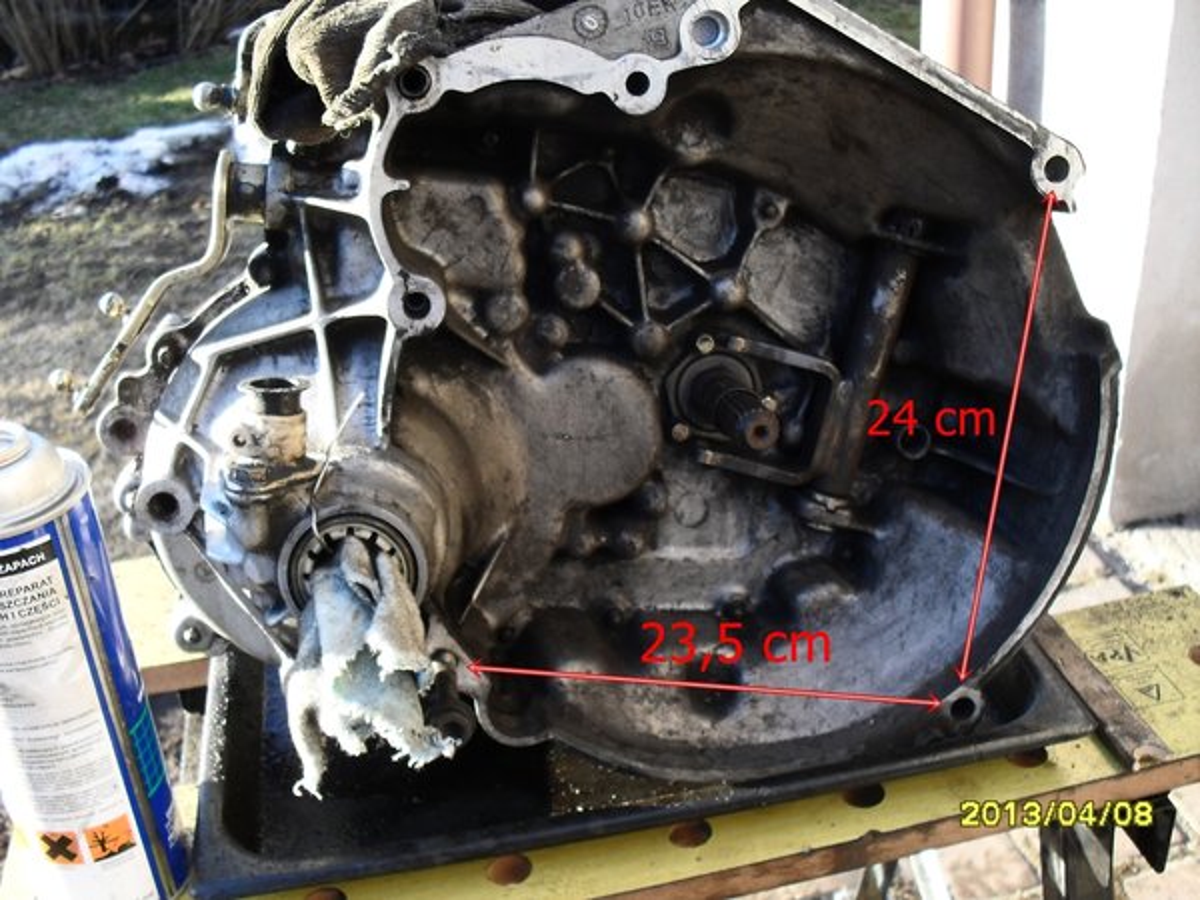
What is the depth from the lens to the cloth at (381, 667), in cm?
54.0
